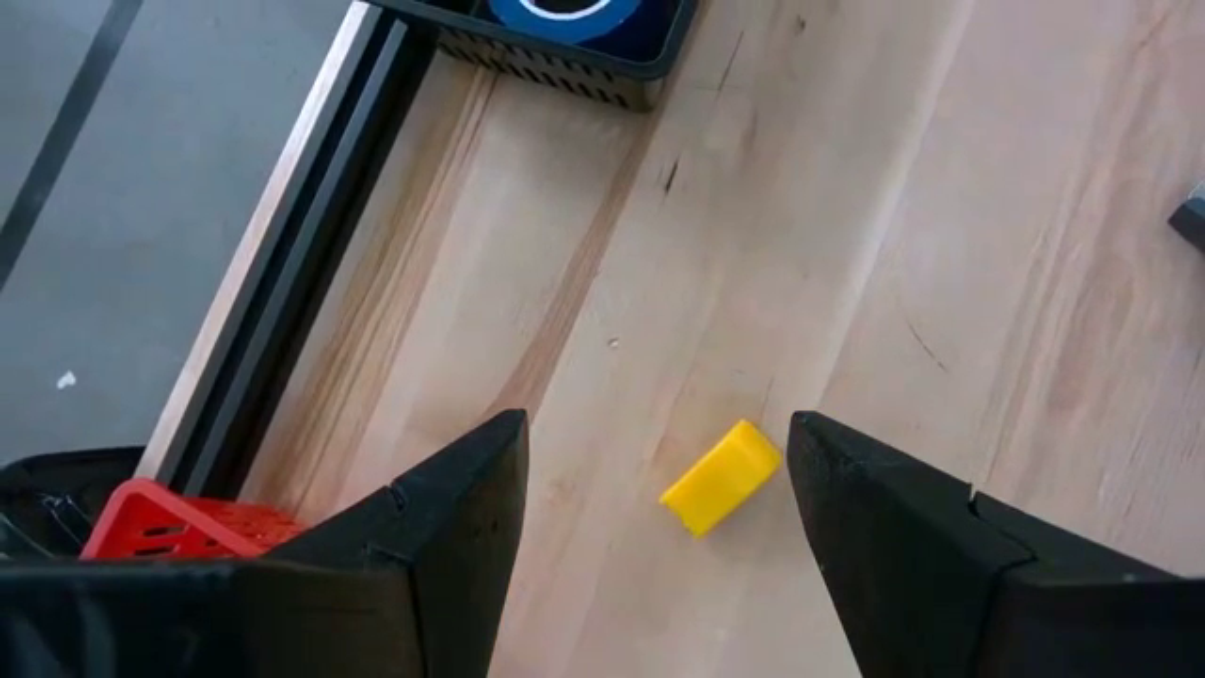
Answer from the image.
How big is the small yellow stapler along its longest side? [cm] 3.7cm
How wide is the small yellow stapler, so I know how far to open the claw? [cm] 1.9cm
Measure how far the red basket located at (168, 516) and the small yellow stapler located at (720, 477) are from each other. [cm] 16.7cm
